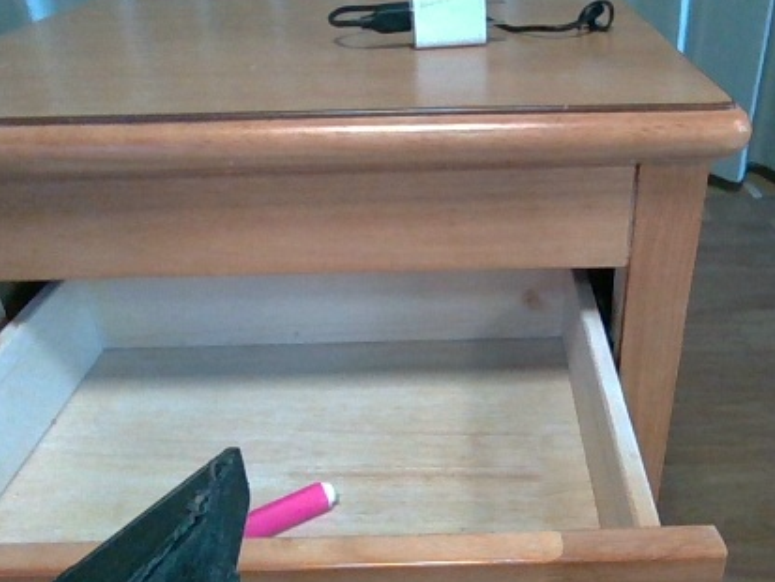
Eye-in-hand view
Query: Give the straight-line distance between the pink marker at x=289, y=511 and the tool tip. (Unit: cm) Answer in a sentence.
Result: Measured from the fingertips, the pink marker at x=289, y=511 is 32.2 cm away.
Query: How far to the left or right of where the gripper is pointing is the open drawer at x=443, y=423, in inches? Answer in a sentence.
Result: The horizontal offset in the image from the tool tip to the open drawer at x=443, y=423 is 1.2 in left.
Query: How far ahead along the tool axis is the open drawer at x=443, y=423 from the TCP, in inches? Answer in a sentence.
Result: Moving straight along its axis, the tool tip reaches the level of the open drawer at x=443, y=423 after 11.2 in.
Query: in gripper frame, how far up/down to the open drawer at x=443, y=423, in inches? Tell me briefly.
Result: It's 8.9 in down in the gripper's frame.
